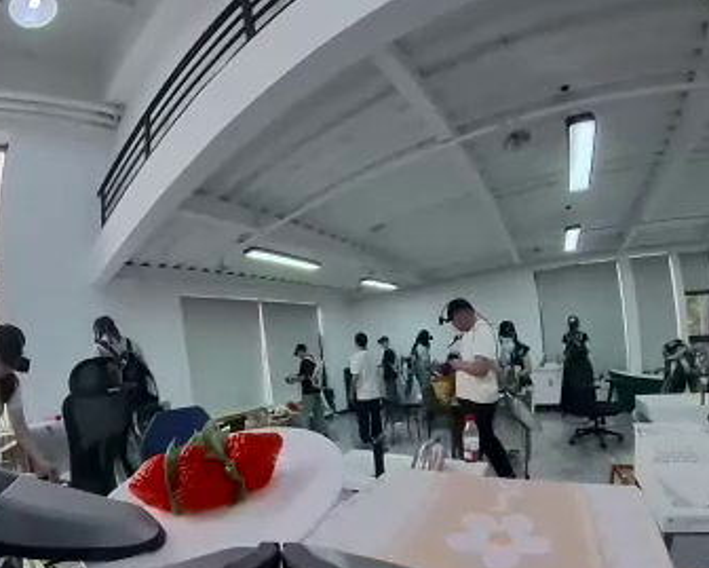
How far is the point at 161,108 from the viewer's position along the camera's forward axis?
8.658ft

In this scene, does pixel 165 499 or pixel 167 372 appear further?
pixel 167 372

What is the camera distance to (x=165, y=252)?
361.4 cm

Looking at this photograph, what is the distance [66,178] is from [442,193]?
4.605 m

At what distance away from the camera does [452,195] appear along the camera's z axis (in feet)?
11.939

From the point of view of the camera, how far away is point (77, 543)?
0.066 meters

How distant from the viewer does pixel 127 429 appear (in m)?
1.243

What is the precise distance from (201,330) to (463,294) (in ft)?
14.663

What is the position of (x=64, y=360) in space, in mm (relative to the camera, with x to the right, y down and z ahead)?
(-3365, 665, 2704)

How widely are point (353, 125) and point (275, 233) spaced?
5.078ft

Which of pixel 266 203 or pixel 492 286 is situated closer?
pixel 266 203

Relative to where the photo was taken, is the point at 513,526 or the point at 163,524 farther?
the point at 513,526

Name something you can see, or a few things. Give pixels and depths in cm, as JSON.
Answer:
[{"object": "strawberries", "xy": [207, 467], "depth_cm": 13.9}, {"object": "plate", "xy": [264, 497], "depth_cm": 14.1}]

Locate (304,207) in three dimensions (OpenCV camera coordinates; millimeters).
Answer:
(-439, -712, 3028)

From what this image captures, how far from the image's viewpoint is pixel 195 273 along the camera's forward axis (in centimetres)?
442.7

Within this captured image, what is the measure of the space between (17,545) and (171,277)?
473.8 cm

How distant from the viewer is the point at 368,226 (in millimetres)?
4230

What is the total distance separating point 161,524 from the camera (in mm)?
104
